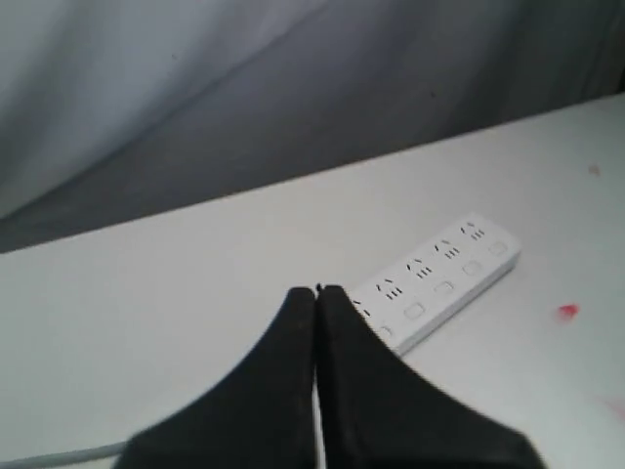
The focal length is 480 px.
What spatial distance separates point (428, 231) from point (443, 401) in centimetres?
53.1

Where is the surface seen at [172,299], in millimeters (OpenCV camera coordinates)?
(-146, 92, 510)

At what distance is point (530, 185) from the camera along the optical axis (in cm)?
64.8

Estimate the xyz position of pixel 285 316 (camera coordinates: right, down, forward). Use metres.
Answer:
(-0.005, 0.021, 0.098)

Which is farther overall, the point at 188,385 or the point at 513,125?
the point at 513,125

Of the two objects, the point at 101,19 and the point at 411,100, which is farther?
the point at 411,100

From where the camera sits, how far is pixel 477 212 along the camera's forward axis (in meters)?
0.607

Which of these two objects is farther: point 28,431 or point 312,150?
point 312,150

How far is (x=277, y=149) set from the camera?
1003 mm

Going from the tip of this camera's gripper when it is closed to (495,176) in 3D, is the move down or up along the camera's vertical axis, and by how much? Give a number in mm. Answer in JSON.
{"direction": "up", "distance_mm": 82}

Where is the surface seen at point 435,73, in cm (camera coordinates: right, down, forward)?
(27.3, -30.5, 106.0)

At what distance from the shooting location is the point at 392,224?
0.594 meters

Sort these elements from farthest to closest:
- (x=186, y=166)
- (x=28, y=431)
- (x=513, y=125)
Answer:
(x=186, y=166)
(x=513, y=125)
(x=28, y=431)

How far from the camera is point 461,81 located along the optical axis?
1.101m

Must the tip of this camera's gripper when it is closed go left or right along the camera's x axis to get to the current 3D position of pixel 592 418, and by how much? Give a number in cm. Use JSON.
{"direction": "right", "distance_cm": 23.4}

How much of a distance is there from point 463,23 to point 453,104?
18.6 centimetres

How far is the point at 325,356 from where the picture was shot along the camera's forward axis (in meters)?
0.093

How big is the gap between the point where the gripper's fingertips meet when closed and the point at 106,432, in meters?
0.365

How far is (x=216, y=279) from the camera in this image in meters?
0.529

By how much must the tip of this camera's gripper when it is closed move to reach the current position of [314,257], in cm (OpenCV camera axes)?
(0.3, 2.0, 43.3)

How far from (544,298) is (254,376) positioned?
499 mm

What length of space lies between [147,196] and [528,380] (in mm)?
731

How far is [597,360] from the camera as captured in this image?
0.447 metres

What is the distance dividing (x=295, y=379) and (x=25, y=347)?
0.491 metres

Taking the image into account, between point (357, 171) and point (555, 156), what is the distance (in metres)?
0.286

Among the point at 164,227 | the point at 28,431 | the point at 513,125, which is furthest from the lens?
the point at 513,125

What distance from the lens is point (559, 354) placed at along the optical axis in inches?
17.80
